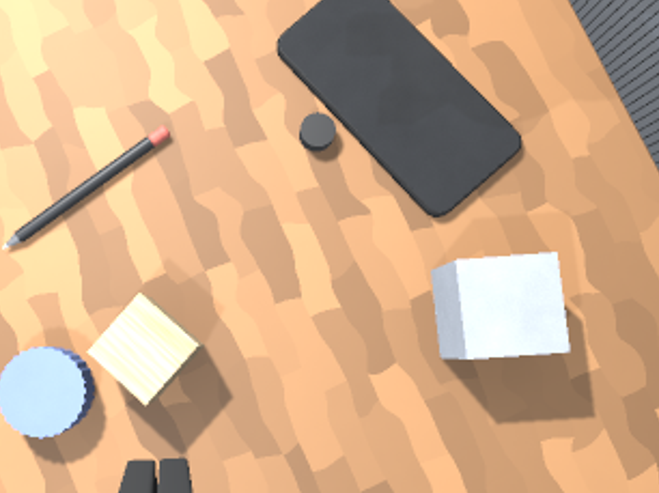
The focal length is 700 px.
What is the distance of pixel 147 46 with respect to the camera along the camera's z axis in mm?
439

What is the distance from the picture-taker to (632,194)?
457 millimetres

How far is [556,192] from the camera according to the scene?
1.483ft

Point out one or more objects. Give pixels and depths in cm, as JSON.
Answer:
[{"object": "pen", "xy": [89, 186], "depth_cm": 41.4}, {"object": "phone", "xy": [397, 95], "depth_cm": 44.2}, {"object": "cube", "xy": [145, 349], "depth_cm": 36.9}, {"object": "block", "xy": [500, 306], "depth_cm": 38.5}, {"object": "cap", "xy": [46, 390], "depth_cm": 37.8}]

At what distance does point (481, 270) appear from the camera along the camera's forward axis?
38.6 centimetres

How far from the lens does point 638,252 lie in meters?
0.452

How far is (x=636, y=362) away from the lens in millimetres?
442

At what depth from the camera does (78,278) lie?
41.3cm

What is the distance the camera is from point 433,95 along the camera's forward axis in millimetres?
444
